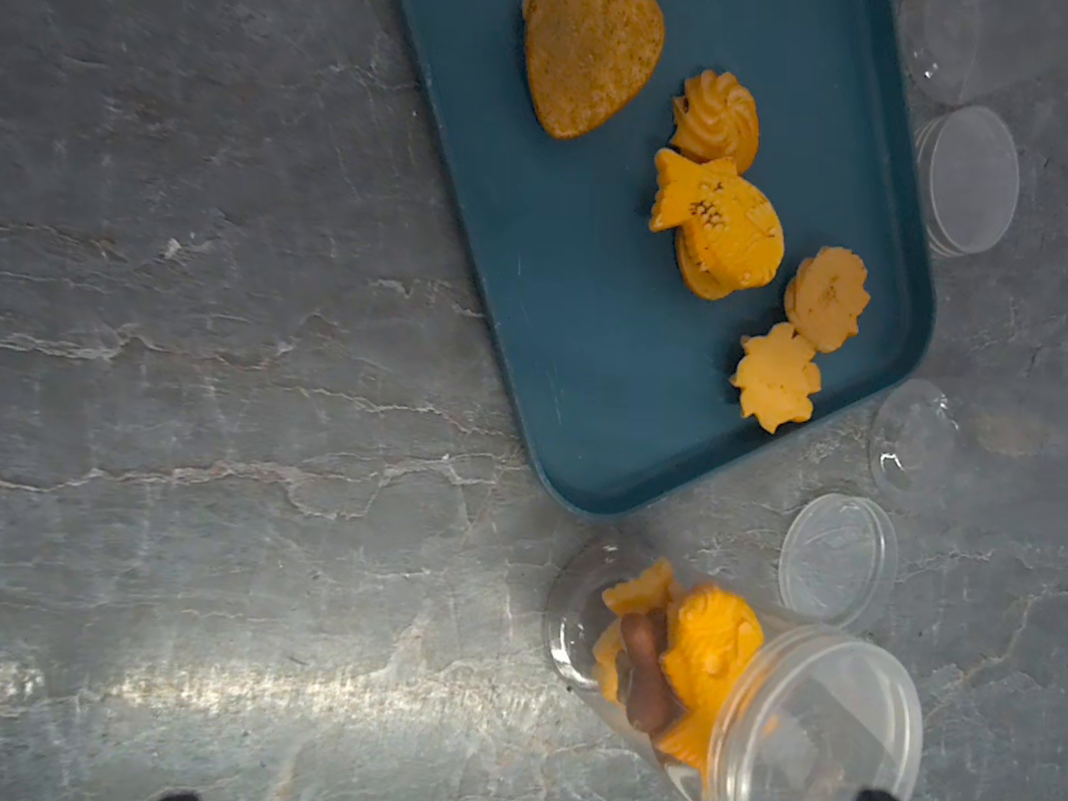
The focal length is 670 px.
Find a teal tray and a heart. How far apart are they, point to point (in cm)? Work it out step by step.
Teal tray: at (616, 349), depth: about 26.9 cm
Heart: at (596, 26), depth: about 22.7 cm
Offset in the image plane: about 9.8 cm
Depth offset = 26.9 - 22.7 = 4.2 cm
Distance = sqrt(offset in the image plane^2 + depth offset^2) = sqrt(9.8^2 + 4.2^2) = 10.7 cm
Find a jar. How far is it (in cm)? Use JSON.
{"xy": [789, 730], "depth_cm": 17.1}
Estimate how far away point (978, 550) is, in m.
0.367
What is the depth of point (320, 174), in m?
0.225
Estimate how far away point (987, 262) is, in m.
0.351
